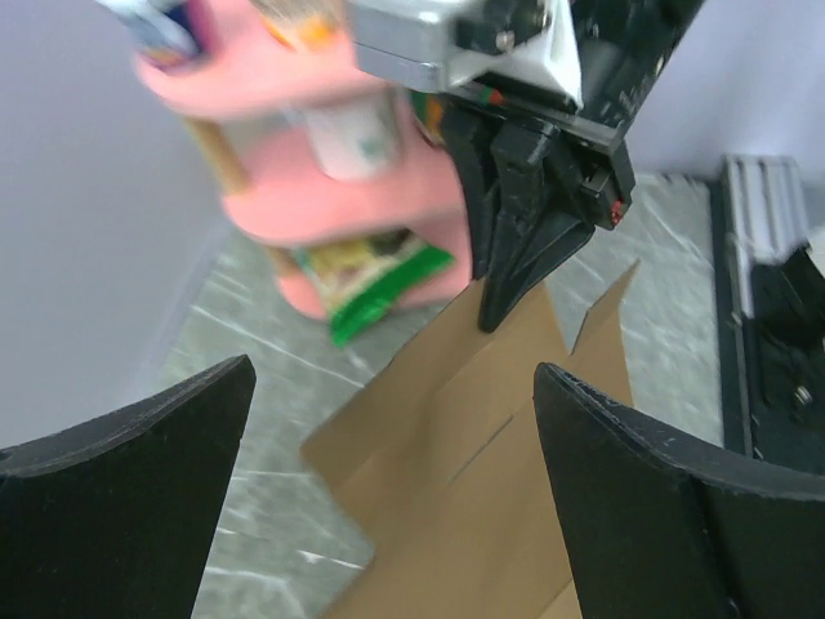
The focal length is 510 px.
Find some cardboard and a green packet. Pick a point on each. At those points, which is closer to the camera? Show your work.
Cardboard: pixel (431, 458), depth ≈ 29.5 cm
Green packet: pixel (359, 276), depth ≈ 61.2 cm
Compare the depths: 29.5 < 61.2
Closer to the camera: cardboard
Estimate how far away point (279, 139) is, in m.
0.600
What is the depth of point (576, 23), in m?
0.205
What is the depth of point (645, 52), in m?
0.207
